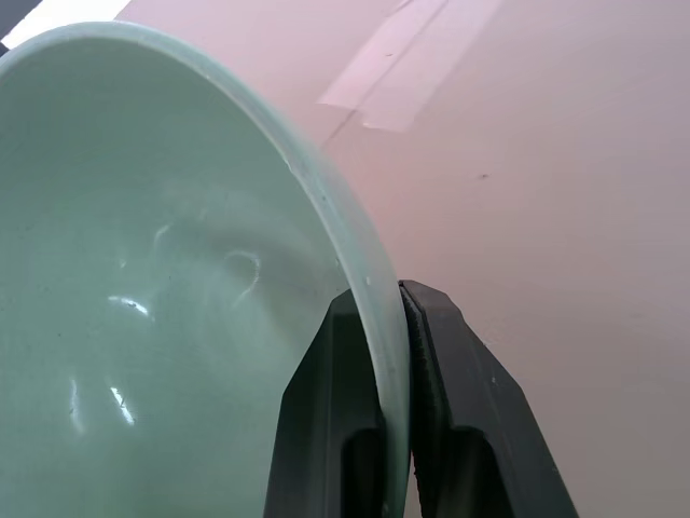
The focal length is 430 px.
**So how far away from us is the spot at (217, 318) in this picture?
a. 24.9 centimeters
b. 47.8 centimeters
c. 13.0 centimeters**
c

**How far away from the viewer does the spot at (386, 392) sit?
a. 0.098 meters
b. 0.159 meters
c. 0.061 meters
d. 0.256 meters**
c

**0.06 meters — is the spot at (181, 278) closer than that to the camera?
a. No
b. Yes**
a

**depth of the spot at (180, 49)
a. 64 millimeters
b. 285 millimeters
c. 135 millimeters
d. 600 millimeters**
a

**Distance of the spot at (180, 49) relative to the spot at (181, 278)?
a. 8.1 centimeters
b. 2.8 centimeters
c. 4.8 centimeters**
a

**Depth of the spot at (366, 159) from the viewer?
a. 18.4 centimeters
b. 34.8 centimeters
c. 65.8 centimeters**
a

